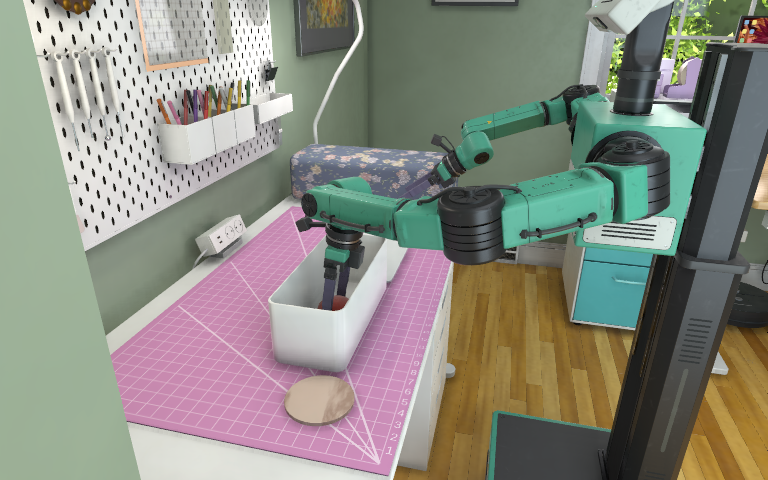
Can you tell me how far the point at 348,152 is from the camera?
1.653m

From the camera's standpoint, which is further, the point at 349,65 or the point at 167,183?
the point at 349,65

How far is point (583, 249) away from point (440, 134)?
3.202 feet

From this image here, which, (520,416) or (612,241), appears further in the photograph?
(520,416)

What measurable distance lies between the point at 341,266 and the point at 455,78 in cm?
189.5

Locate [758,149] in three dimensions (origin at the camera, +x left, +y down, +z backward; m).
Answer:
(-0.576, -0.139, -0.790)

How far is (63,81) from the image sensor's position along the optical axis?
0.814 metres

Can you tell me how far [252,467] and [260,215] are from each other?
1.048 m

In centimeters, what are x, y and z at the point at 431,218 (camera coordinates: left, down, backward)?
(-6.3, -2.9, -68.6)

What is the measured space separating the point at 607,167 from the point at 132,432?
773mm

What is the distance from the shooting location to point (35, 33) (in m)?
0.782

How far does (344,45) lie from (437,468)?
1.698 meters

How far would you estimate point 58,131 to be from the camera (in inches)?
33.06

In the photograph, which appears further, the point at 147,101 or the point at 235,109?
the point at 235,109

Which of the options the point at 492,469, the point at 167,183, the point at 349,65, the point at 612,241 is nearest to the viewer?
the point at 612,241

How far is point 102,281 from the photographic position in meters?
1.009

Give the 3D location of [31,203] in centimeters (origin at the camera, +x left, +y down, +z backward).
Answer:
(18.5, -1.9, -26.9)

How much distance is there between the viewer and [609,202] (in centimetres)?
68.5

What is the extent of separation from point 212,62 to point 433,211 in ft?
2.719

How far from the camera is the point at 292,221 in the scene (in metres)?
1.512

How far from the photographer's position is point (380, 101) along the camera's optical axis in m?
2.697

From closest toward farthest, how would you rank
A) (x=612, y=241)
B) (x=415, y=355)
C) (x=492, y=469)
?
(x=612, y=241) → (x=415, y=355) → (x=492, y=469)

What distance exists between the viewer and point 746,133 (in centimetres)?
78.6
